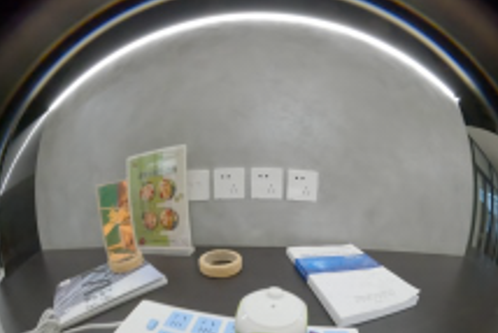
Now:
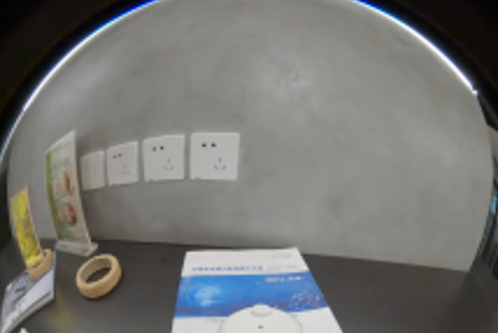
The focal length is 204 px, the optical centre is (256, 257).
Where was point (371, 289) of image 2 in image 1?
[399, 264]
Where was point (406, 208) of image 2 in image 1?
[410, 213]
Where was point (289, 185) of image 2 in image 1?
[345, 204]
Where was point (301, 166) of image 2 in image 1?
[351, 192]
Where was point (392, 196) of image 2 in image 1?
[401, 207]
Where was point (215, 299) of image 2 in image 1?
[325, 266]
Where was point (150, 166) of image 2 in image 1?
[256, 187]
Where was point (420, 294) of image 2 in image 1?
[428, 266]
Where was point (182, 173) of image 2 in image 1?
[281, 195]
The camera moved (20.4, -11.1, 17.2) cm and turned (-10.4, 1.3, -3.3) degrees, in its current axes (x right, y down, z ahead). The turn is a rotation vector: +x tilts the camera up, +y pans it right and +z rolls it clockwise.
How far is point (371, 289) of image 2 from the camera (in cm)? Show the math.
Match in image 1: (399, 264)
Lens distortion: too large to triangulate
Depth by eye ≈ 34.3 cm
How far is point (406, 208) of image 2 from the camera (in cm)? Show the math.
Match in image 1: (410, 213)
Lens distortion: too large to triangulate
Depth by eye ≈ 35.3 cm
